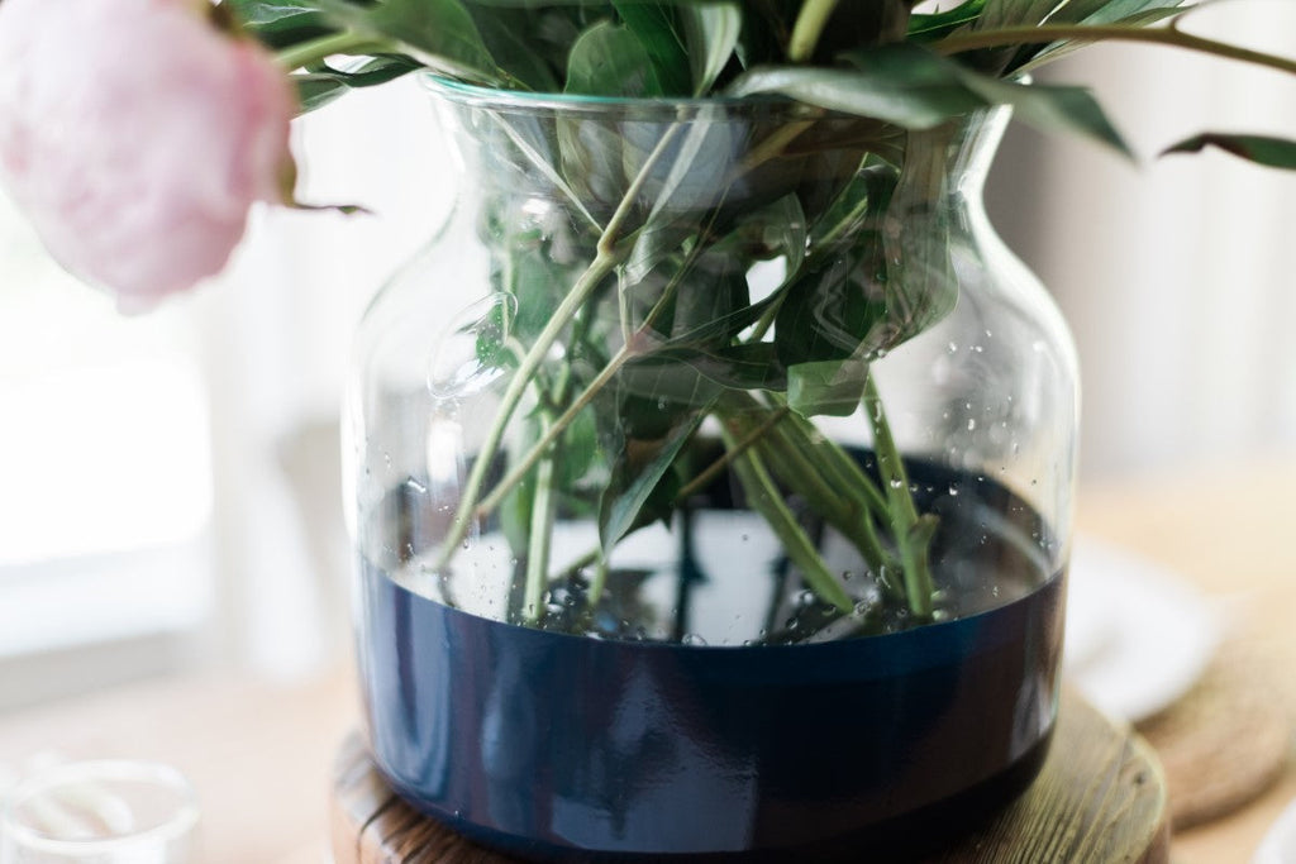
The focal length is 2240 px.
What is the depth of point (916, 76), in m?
0.493
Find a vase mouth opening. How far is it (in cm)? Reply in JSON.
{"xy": [633, 103], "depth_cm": 54.4}
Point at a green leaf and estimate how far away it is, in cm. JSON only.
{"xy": [930, 91], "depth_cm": 49.2}
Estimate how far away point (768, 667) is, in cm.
58.7
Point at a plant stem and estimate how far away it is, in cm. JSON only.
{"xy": [542, 348], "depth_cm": 59.0}
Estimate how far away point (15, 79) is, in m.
0.476
